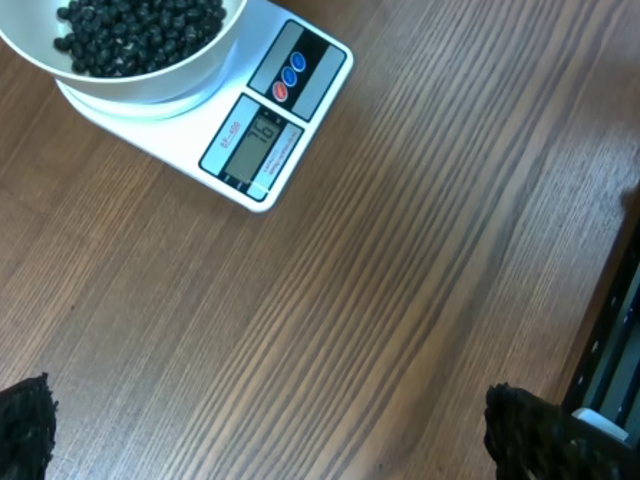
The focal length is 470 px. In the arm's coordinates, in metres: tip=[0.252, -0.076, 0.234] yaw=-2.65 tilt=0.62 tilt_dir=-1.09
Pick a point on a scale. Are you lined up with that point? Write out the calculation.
Scale: at (230, 131)
Going straight down, the gripper lands at: (277, 345)
Gap right in the picture ≈ -0.036 m
Gap up in the picture ≈ 0.154 m
Picture right, in the arm's axes = (cos(yaw), sin(yaw)) = (cos(-2.65), sin(-2.65)) = (-0.882, -0.472)
Picture up, in the arm's axes = (-sin(yaw), cos(yaw)) = (0.472, -0.882)
Move = gap right * picture right + gap up * picture up = -0.036 * (-0.882, -0.472) + 0.154 * (0.472, -0.882) = (0.104, -0.119) m
Goal = tip + move = (0.252, -0.076) + (0.104, -0.119) = (0.356, -0.195) m
Distance to move = sqrt(0.104^2 + (-0.119)^2) = 0.158 m
Lined up (within 0.02 m)? 0.158 >= 0.02, so no
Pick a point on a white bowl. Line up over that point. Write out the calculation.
White bowl: at (19, 3)
Going straight down, the gripper lands at: (277, 345)
Gap right in the picture ≈ -0.167 m
Gap up in the picture ≈ 0.216 m
Picture right, in the arm's axes = (cos(yaw), sin(yaw)) = (cos(-2.65), sin(-2.65)) = (-0.882, -0.472)
Picture up, in the arm's axes = (-sin(yaw), cos(yaw)) = (0.472, -0.882)
Move = gap right * picture right + gap up * picture up = -0.167 * (-0.882, -0.472) + 0.216 * (0.472, -0.882) = (0.249, -0.112) m
Goal = tip + move = (0.252, -0.076) + (0.249, -0.112) = (0.501, -0.188) m
Distance to move = sqrt(0.249^2 + (-0.112)^2) = 0.273 m
Lined up to begin with (within 0.02 m)? 0.273 >= 0.02, so no
